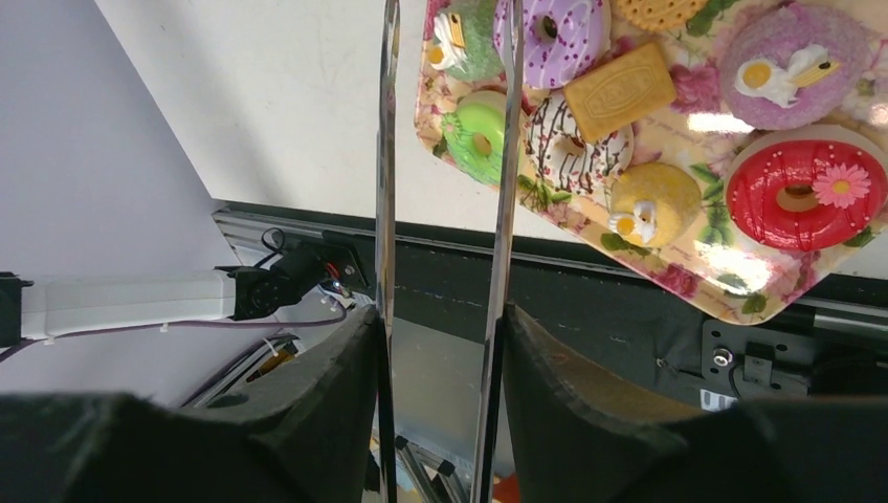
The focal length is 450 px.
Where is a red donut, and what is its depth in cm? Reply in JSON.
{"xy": [800, 209], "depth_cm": 23.5}
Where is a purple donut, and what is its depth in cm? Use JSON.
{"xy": [794, 26], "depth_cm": 20.0}
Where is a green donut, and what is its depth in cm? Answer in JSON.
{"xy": [472, 126], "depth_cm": 32.3}
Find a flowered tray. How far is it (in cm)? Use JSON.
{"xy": [741, 278], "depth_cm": 30.3}
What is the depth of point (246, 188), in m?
0.69
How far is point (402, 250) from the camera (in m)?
0.54
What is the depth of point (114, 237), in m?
0.72
